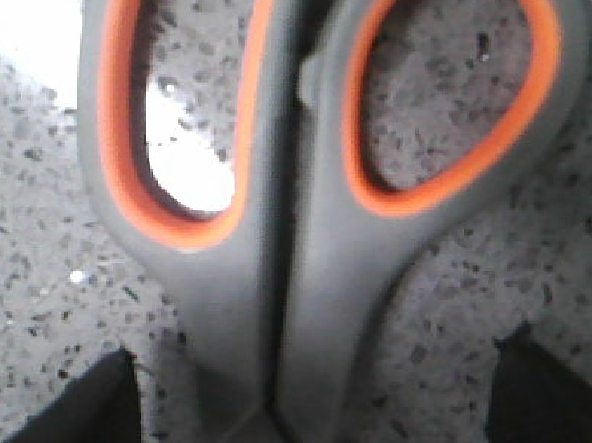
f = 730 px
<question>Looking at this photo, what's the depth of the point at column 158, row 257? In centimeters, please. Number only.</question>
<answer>12.0</answer>
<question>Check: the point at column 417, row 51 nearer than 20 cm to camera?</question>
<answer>yes</answer>
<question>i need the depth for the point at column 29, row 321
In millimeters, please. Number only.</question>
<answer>134</answer>
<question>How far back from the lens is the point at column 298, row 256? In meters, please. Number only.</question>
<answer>0.121</answer>
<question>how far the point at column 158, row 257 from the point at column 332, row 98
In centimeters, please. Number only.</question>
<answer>3.8</answer>
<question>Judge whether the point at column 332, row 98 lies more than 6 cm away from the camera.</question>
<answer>yes</answer>
